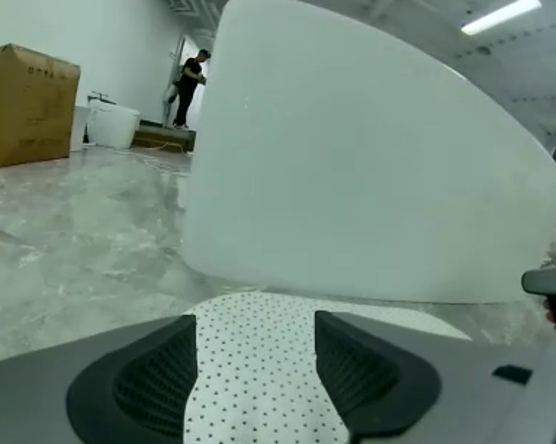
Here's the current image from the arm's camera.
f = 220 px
measured depth of the big white bathtub near column 362, row 153 - 39.3 cm
the surface at column 92, row 116 z-depth - 169.1 cm
camera depth of the surface at column 205, row 277 - 43.1 cm
the surface at column 240, row 192 ↔ the big white bathtub near column 362, row 153 distance - 24.4 cm
the surface at column 382, row 205 z distance from camera - 43.2 cm
the surface at column 115, row 89 depth beyond the surface at column 356, row 29 - 178.3 cm
the surface at column 240, row 192 distance to camera - 40.3 cm
